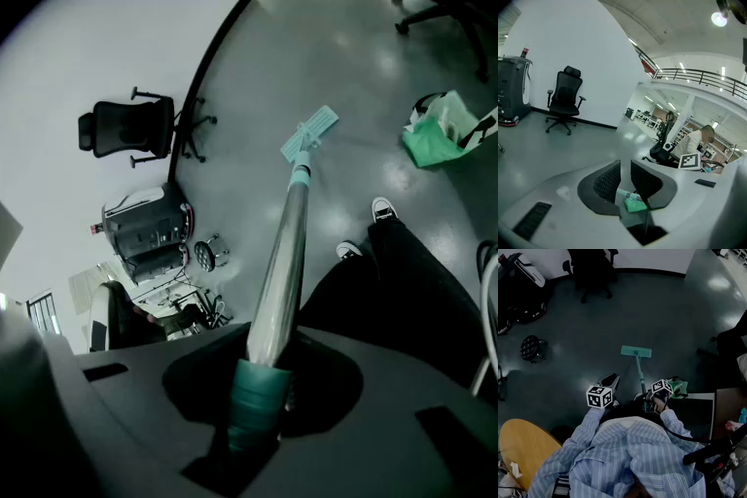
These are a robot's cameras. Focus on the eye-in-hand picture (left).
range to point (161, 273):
2.4 m
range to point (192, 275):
2.8 m
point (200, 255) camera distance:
1.6 m
